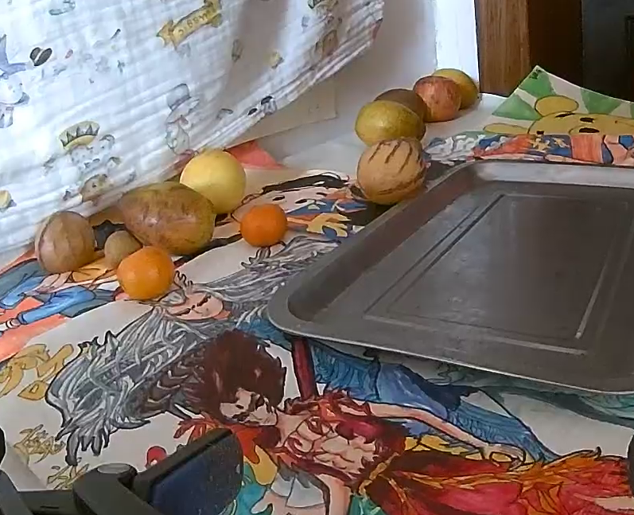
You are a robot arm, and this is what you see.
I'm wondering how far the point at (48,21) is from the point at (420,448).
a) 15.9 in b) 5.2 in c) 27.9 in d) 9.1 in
a
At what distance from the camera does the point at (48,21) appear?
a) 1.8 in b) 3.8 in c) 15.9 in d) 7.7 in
c
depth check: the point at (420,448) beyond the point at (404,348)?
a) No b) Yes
a
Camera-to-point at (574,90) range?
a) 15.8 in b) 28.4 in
b
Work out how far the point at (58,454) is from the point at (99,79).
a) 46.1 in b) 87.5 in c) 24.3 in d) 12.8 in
d
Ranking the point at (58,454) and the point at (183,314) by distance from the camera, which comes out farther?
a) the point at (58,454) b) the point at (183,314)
b
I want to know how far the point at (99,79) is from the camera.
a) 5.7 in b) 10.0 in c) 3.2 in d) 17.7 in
d
